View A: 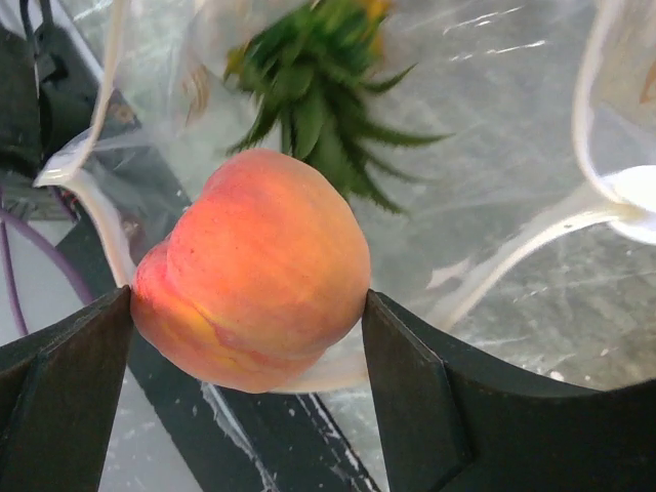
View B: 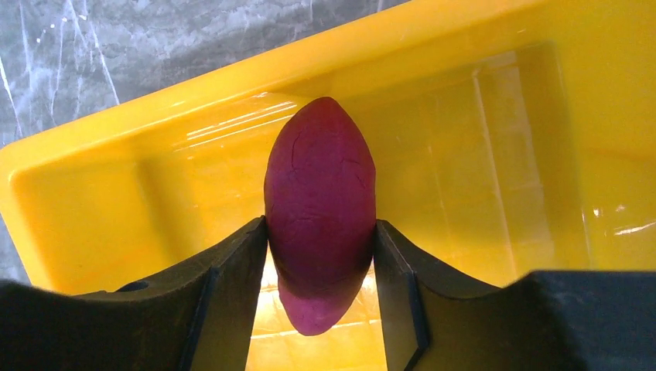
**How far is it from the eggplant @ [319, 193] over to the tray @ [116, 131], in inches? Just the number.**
3.0

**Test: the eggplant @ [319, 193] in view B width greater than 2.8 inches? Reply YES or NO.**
NO

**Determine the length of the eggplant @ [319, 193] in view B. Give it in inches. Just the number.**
3.7

